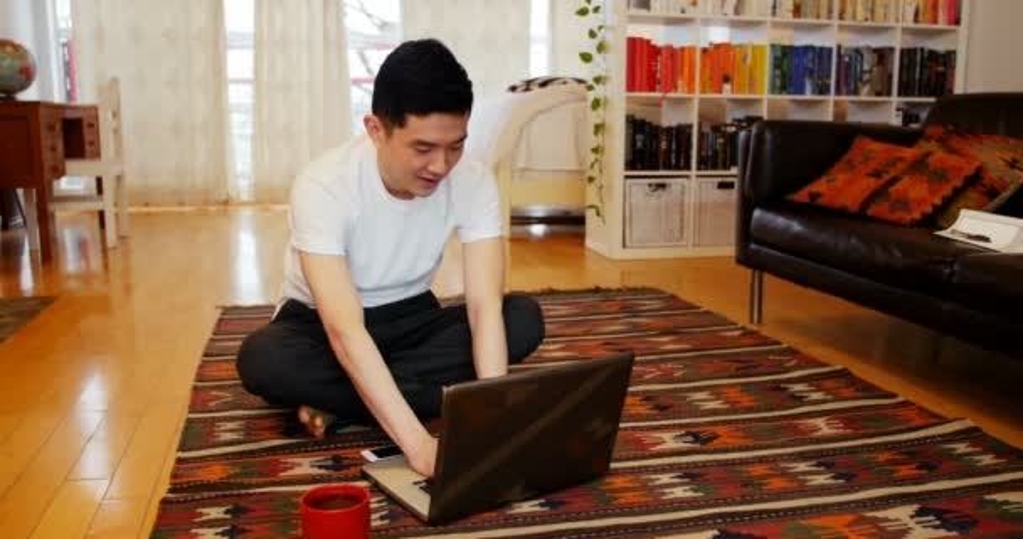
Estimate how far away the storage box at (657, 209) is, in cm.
387.1
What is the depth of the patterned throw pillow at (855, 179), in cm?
239.3
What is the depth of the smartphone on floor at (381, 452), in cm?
152.6
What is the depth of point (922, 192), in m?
2.232
